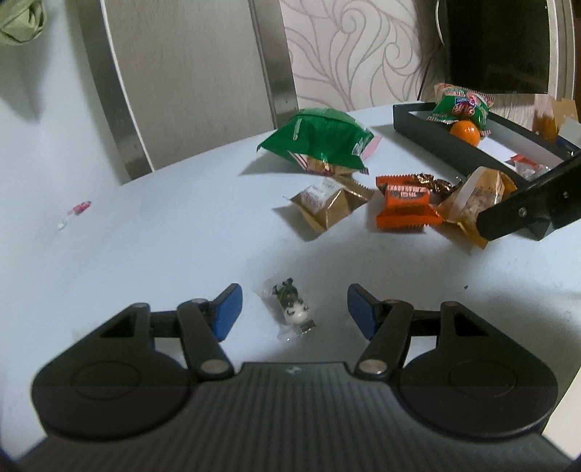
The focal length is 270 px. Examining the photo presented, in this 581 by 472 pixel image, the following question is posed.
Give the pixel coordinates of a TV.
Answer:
(498, 44)

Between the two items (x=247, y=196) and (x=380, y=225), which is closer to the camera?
(x=380, y=225)

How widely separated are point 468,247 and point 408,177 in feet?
0.293

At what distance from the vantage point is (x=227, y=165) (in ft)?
1.247

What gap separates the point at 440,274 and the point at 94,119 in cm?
65.3

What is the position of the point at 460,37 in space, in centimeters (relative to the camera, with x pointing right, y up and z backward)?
(46.6, 52.3, -51.0)

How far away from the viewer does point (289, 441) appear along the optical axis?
0.121 ft

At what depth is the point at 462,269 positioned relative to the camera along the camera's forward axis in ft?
0.559

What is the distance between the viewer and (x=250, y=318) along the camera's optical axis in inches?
6.69

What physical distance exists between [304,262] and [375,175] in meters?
0.147

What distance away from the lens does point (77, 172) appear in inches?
18.42

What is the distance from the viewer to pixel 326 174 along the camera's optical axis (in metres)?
0.309

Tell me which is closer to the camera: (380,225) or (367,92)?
(380,225)

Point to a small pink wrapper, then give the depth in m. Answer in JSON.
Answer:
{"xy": [78, 211], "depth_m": 0.363}

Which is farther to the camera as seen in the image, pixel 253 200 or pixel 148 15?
pixel 148 15

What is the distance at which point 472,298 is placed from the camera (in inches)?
5.88

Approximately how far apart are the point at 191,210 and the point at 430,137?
314 mm

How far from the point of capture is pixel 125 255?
0.246 metres

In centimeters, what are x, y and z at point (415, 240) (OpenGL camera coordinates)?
(9.8, -1.4, -20.3)

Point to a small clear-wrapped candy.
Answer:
[291, 309]
